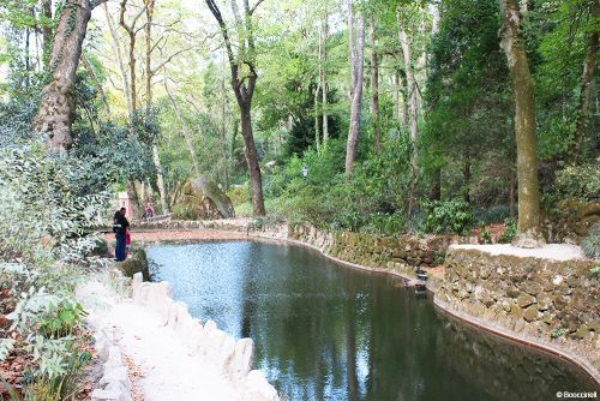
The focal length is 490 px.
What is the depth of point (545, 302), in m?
7.148
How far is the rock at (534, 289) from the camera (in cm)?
738.7
